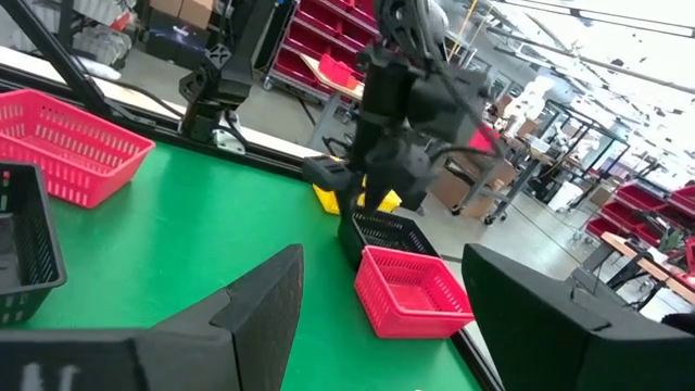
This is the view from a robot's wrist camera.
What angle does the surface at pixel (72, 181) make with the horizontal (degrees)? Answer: Roughly 81 degrees
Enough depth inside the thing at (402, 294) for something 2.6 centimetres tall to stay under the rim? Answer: Yes
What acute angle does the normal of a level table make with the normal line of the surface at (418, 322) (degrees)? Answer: Roughly 80 degrees
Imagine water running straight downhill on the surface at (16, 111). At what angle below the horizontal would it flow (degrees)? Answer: Roughly 83 degrees
